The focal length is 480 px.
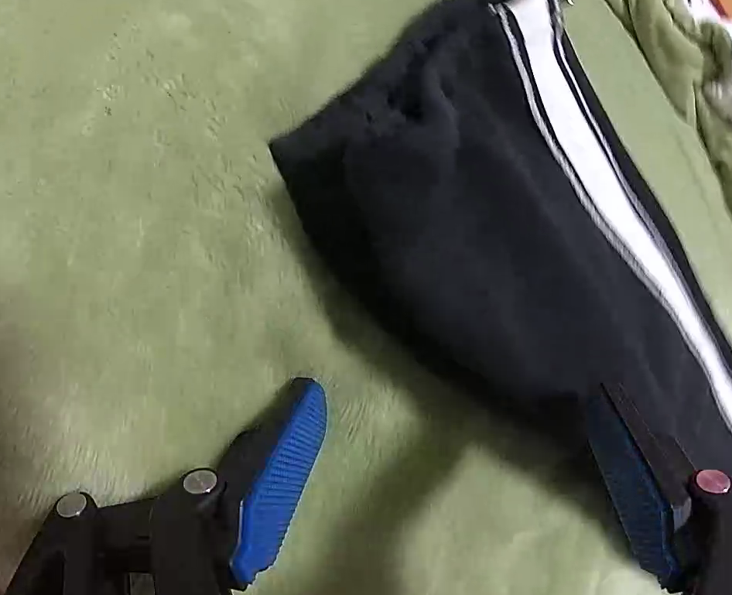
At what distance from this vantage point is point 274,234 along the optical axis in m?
0.115

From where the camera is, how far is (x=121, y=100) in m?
0.095

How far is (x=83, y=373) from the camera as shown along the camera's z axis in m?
0.078

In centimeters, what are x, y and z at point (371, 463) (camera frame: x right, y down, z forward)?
(0.0, 4.1, 11.3)

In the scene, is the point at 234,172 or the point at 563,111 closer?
the point at 234,172

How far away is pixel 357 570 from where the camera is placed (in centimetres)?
10.0

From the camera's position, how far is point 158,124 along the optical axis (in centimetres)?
10.0

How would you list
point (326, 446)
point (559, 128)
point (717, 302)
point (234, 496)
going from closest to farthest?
point (234, 496), point (326, 446), point (559, 128), point (717, 302)

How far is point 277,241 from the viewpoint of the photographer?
4.52 inches

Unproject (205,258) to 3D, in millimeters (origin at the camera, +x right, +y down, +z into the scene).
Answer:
(-36, -8, 101)

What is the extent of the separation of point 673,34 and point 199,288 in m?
0.824

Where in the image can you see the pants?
[509, 222]

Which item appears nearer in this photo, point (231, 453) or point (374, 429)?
point (231, 453)

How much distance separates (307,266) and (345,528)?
0.064m

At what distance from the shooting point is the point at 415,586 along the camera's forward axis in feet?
0.351

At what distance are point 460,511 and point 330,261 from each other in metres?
0.078

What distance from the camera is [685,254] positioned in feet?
0.947

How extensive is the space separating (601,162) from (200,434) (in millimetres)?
244
